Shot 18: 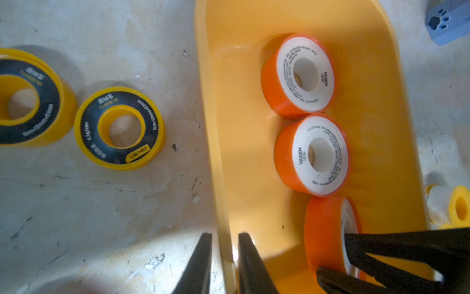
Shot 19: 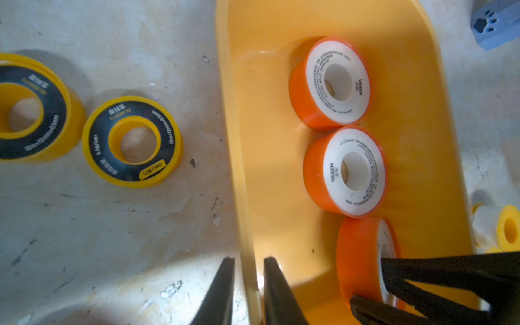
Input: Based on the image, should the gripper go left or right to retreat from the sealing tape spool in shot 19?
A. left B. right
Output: B. right
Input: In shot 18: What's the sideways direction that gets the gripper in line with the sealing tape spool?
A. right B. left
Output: B. left
